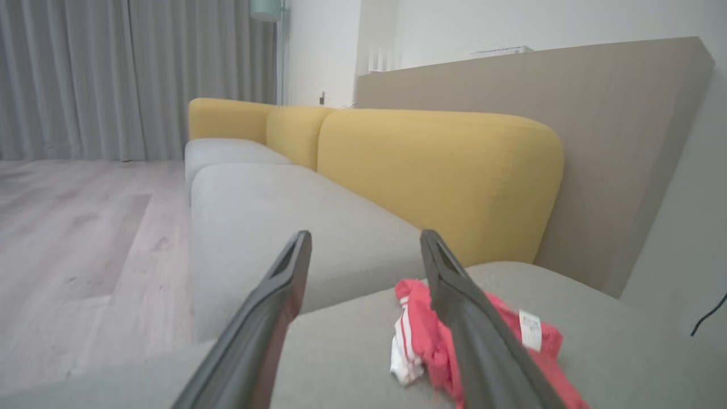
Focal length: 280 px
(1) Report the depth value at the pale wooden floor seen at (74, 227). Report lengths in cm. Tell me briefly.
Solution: The camera sees the pale wooden floor seen at (74, 227) at a depth of 125.3 cm.
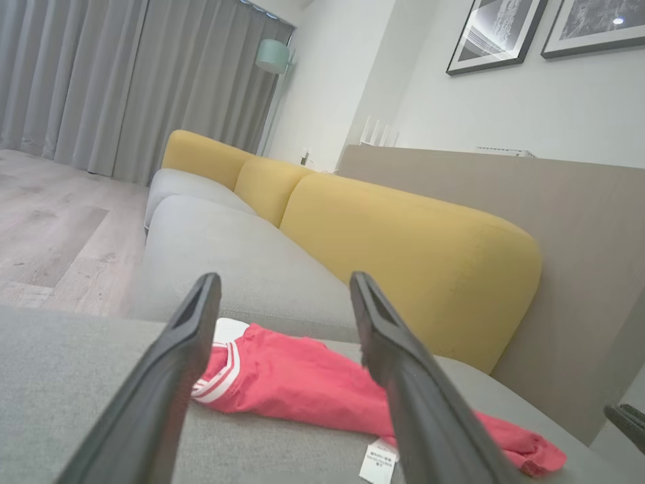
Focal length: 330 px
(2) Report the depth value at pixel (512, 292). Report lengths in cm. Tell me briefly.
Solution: The camera sees pixel (512, 292) at a depth of 84.8 cm.
